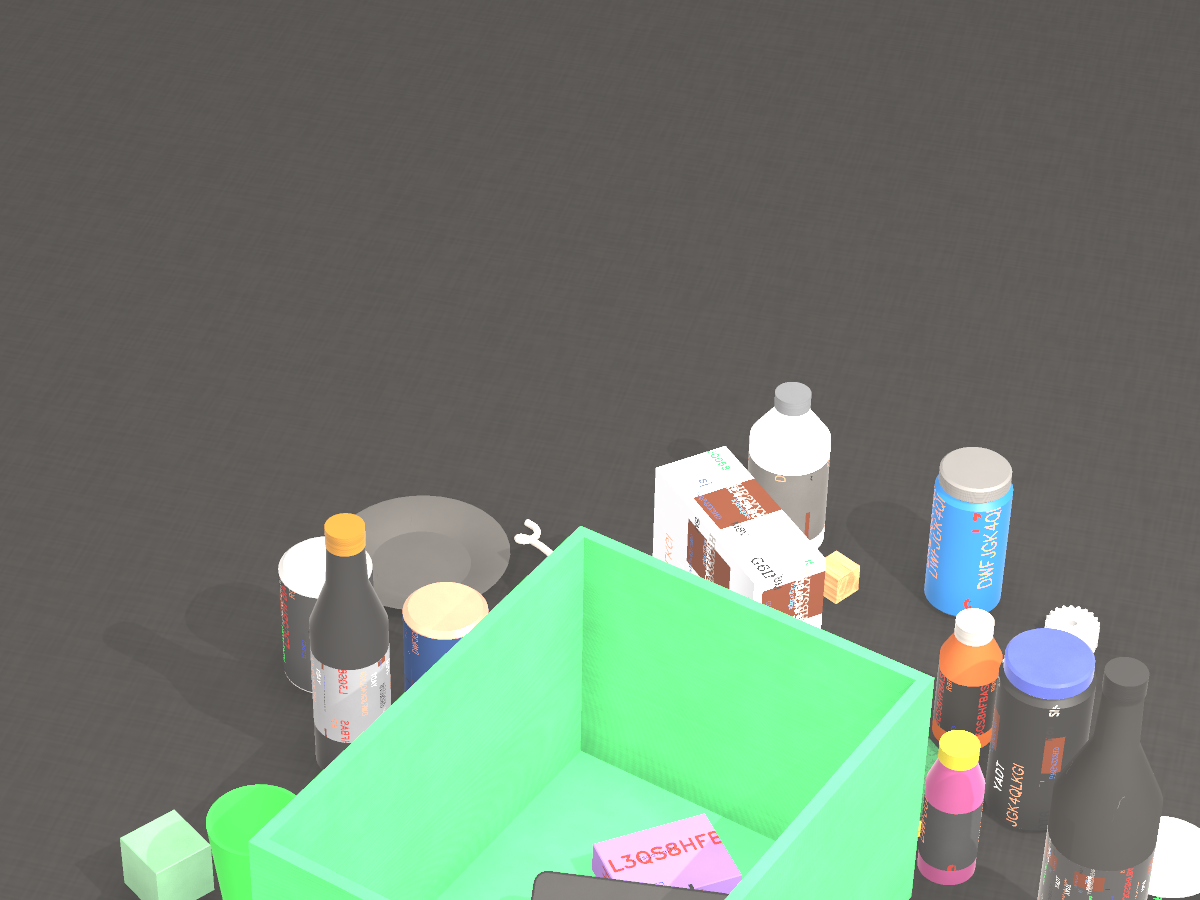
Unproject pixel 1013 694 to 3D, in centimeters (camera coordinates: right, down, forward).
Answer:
(30.7, 18.1, 244.2)

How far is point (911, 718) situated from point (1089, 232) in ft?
3.171

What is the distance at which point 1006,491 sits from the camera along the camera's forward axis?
264.1 centimetres

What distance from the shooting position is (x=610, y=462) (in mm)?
2867

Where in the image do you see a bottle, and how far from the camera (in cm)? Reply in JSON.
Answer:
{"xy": [1106, 802], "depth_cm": 224.8}

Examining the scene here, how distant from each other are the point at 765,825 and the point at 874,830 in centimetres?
18.0

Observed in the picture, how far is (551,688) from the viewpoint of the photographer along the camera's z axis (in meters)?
2.487

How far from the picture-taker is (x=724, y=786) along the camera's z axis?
2.500 m

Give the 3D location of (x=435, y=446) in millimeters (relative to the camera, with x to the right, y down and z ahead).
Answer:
(-144, -3, 2880)

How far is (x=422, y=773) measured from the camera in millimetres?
2351

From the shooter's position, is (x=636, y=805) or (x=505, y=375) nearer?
(x=636, y=805)

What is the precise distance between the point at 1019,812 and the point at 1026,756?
5.8 cm

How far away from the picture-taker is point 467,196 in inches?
125.60

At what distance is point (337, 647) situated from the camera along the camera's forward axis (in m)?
2.465

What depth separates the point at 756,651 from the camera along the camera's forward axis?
7.875 feet

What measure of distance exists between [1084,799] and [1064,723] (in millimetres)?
192

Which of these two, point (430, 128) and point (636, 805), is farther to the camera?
point (430, 128)
